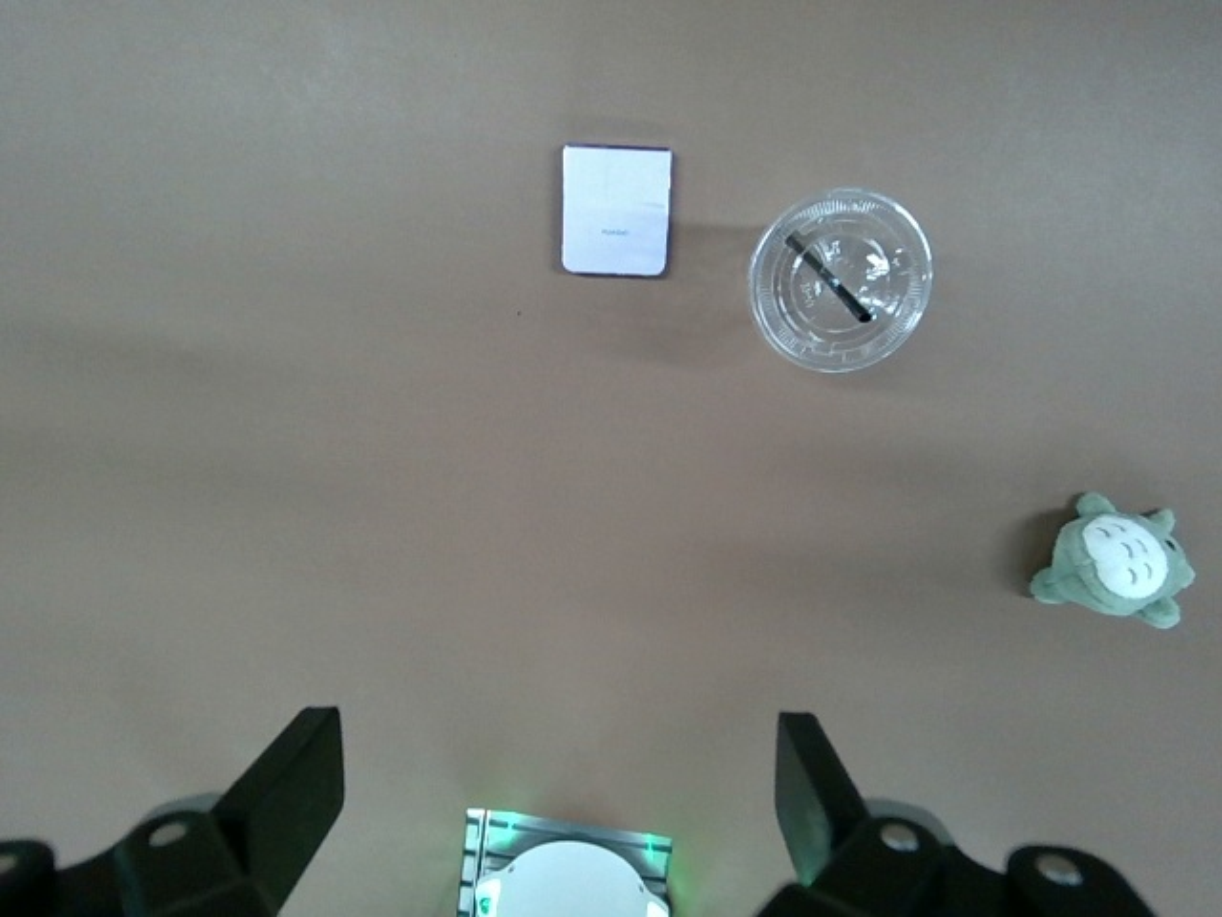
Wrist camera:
Question: Is the phone small enough across to fit a 1.8 inches opening?
Answer: Nope

Question: what depth is the grey-green plush at
Answer in inches. Reply in plain English.
Answer: In this image, the depth of the grey-green plush is roughly 21 inches.

